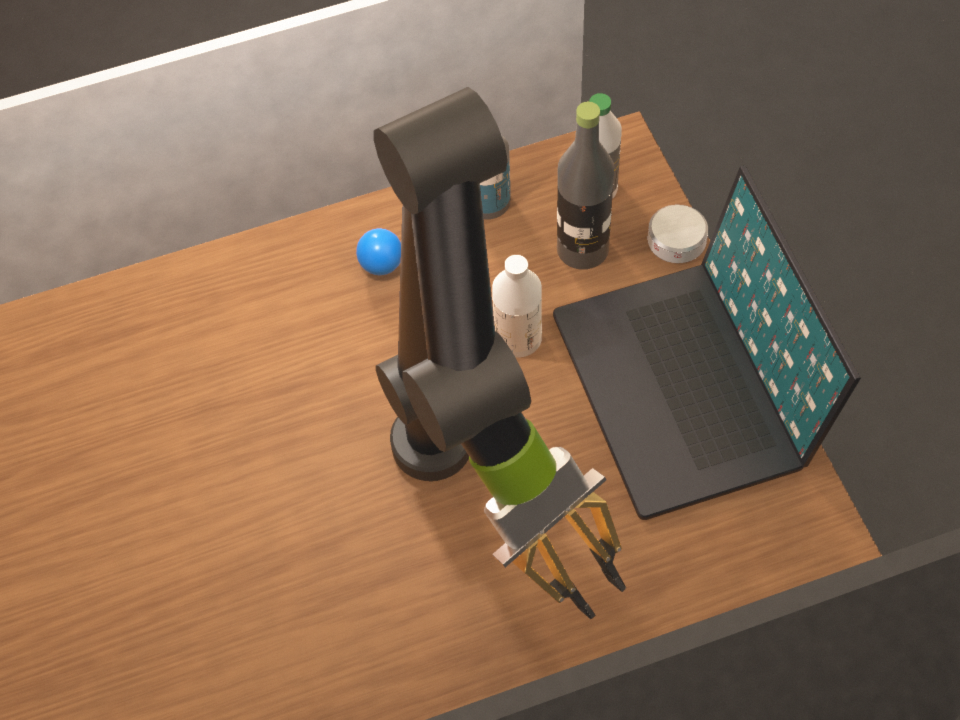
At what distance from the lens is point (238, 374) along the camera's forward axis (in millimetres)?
2052

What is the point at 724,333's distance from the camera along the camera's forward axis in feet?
6.705

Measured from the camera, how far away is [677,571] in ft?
6.154

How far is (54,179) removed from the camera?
2329 mm

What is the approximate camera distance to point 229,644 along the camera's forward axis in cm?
184.7

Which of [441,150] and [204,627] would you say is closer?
[441,150]

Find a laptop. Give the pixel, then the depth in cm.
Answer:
(712, 366), 201.6 cm

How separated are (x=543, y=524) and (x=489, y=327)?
0.728ft

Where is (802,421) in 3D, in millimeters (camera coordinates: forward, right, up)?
(1907, 417, -80)

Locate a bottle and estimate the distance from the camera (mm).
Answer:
[584, 194], 1973 mm

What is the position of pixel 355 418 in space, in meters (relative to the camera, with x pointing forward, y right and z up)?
(2.009, -0.170, -0.080)

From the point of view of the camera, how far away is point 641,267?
83.50 inches

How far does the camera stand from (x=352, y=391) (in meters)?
2.031

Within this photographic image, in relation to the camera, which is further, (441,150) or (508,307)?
(508,307)

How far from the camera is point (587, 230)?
204.2 centimetres

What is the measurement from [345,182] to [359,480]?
78.3cm

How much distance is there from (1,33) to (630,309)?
1.878 meters

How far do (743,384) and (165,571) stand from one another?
806 mm

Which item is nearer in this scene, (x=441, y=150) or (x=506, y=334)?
(x=441, y=150)
